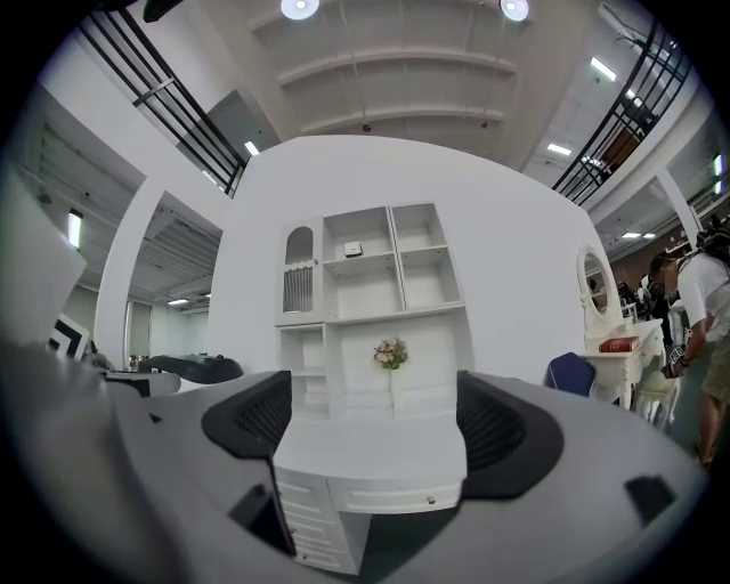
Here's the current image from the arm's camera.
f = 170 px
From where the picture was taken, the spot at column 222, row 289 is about 126 cm away.
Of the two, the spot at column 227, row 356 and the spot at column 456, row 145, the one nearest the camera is the spot at column 227, row 356.
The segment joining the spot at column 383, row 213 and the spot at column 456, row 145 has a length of 488 cm.
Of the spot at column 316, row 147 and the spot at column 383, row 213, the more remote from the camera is the spot at column 316, row 147.
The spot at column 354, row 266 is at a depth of 99 cm.
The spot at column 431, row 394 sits 87 cm from the camera.
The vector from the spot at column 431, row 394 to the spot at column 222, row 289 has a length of 181 cm.
